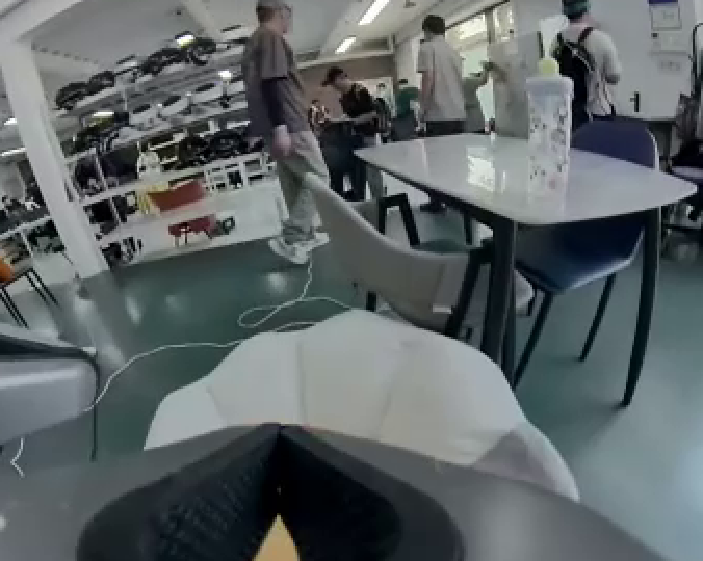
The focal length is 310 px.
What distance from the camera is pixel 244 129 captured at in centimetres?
234.3

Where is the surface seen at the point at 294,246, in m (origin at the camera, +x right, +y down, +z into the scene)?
(-0.380, -0.233, 2.079)

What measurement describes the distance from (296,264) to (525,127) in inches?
118.81

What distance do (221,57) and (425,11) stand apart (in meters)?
4.389

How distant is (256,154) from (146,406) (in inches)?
78.44

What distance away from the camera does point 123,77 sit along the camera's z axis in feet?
5.753

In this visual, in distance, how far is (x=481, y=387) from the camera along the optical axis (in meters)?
0.550

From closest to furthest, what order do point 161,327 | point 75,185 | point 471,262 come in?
point 471,262 < point 161,327 < point 75,185

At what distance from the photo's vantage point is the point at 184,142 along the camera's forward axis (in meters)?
2.206

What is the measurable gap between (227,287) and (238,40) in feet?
6.078

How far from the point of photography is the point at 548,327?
1.322 metres

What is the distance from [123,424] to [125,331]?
30.34 inches

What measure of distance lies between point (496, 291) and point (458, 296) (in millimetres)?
73

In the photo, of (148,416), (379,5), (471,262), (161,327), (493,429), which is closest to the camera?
(493,429)

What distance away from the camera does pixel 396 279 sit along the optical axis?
2.122ft

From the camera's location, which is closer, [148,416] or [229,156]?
[148,416]

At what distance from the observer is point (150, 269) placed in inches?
92.03

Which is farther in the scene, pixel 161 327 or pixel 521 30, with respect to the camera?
pixel 521 30

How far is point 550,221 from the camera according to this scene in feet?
1.568

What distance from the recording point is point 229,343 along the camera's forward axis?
4.590ft

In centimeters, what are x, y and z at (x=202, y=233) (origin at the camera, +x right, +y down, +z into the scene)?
(-175.9, -56.6, 343.0)

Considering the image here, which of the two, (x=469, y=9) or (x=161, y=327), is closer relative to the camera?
(x=161, y=327)

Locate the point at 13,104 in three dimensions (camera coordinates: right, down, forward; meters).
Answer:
(-2.754, -1.528, 1.461)
